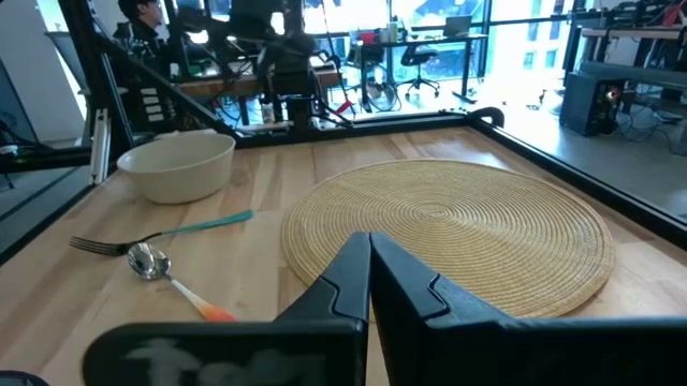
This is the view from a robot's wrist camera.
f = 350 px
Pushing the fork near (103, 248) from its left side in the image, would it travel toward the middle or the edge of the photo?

the middle

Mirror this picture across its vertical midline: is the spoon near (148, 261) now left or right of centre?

right

